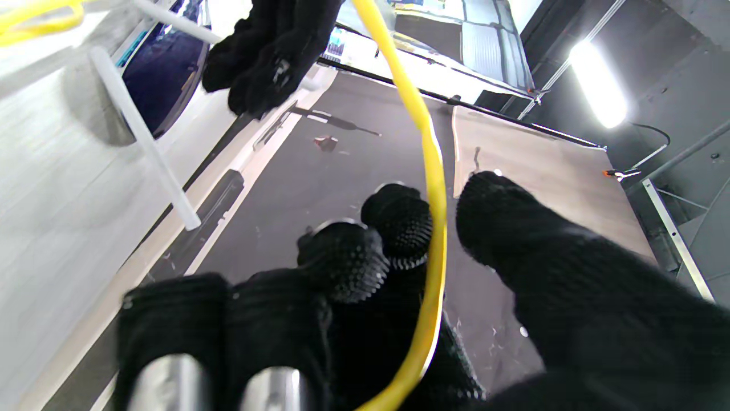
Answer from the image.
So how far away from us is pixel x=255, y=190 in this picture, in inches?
25.0

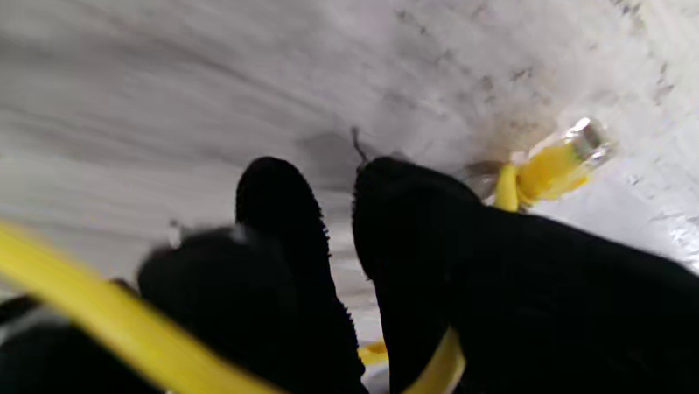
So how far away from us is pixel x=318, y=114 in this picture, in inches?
4.4

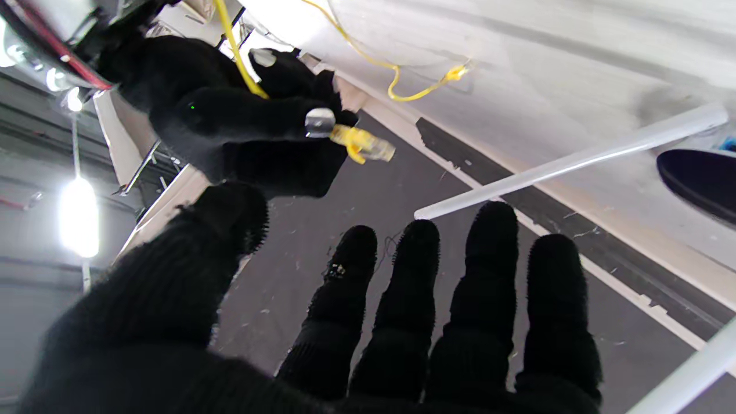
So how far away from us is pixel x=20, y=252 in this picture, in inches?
97.0

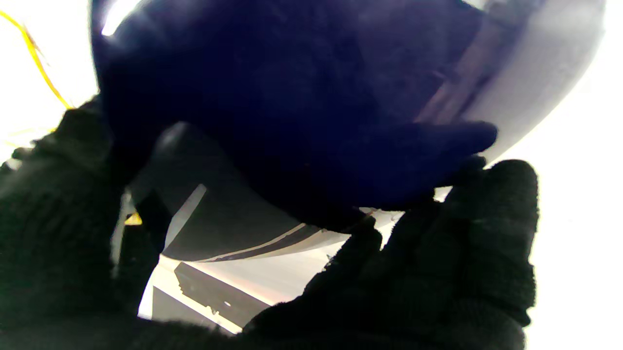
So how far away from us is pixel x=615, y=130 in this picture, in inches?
3.9

